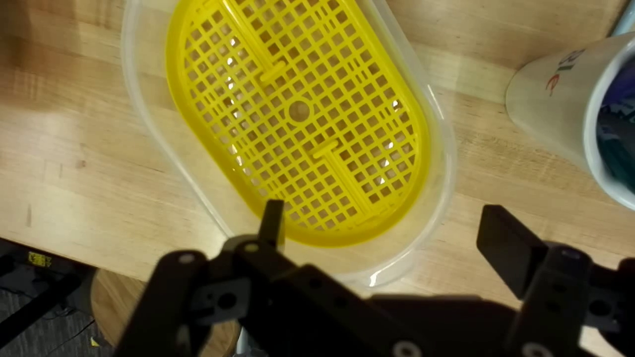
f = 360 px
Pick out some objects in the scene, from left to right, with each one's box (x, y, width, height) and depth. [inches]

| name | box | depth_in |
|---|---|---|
| round wooden stool | [91, 270, 149, 87] | 30.9 |
| clear plastic container | [122, 0, 334, 287] | 12.4 |
| yellow plastic basket | [166, 0, 264, 247] | 11.4 |
| white cup | [506, 33, 129, 177] | 7.4 |

